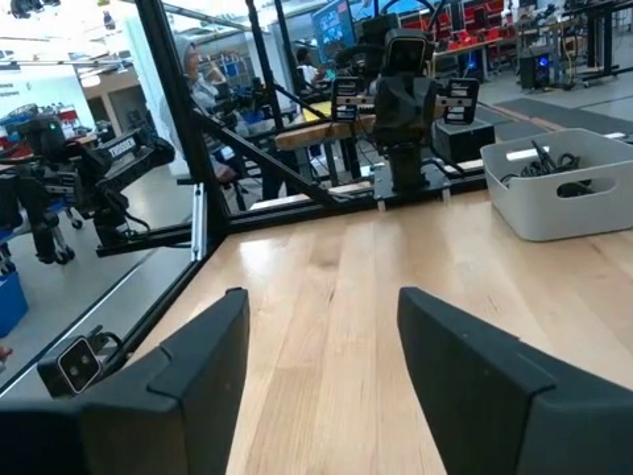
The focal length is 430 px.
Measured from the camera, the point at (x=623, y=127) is 3.235 meters away.
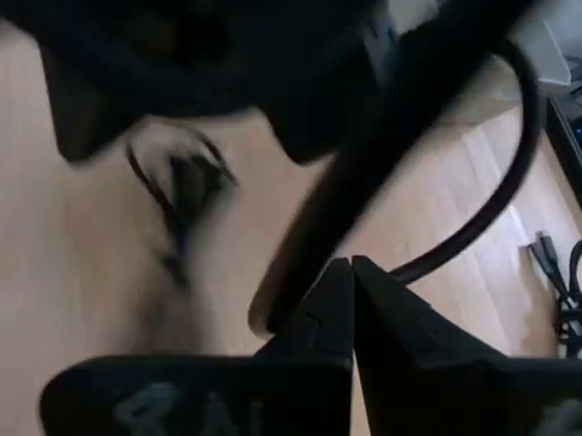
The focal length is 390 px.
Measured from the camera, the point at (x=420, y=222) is 0.300 meters away.
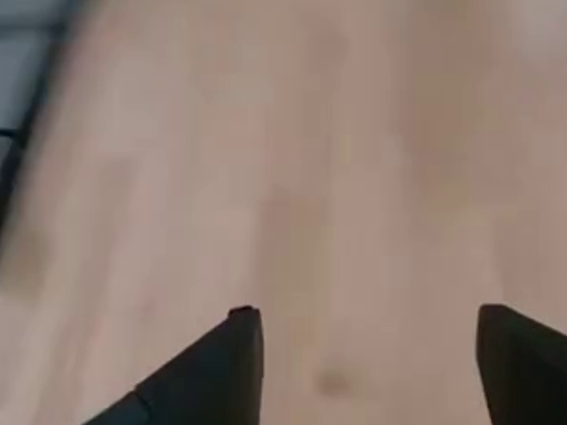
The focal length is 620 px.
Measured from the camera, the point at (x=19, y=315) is 0.397 meters away.
